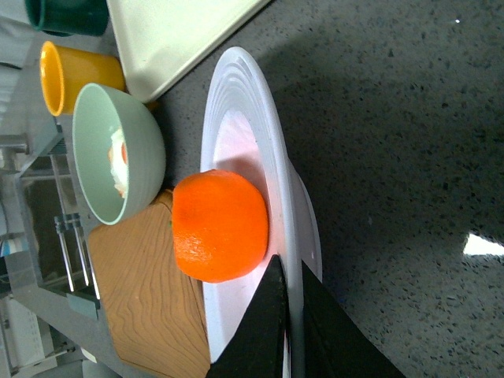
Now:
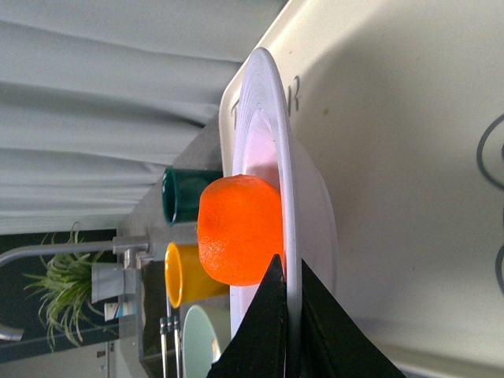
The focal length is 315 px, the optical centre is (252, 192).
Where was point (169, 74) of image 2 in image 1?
out of view
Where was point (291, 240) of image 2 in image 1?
moved
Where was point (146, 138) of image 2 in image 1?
out of view
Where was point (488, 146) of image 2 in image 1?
out of view
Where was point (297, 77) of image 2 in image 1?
out of view
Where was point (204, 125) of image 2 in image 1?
out of view
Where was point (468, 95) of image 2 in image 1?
out of view
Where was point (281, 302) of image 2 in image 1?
on the gripper
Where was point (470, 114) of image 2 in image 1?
out of view
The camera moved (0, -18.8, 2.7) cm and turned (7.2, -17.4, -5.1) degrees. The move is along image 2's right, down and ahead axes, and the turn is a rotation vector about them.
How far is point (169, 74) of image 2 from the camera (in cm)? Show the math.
In image 1: out of view, so can't triangulate
Depth ≈ 32.3 cm
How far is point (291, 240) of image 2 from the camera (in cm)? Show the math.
In image 1: it moved, so can't triangulate
Depth ≈ 8.0 cm
